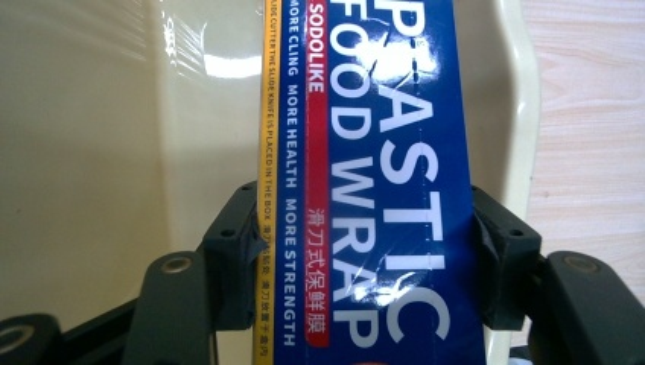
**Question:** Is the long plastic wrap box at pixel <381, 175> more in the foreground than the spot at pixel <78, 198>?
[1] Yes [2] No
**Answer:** 1

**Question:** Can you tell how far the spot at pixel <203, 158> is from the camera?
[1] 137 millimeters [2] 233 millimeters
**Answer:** 2

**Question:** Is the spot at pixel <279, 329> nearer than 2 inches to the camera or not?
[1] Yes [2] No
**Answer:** 2

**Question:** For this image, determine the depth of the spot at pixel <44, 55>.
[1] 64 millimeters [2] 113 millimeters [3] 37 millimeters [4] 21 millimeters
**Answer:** 2

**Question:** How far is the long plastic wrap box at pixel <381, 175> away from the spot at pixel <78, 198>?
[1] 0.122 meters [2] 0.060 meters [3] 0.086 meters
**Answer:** 1

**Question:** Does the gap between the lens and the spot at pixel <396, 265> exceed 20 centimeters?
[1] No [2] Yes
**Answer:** 1

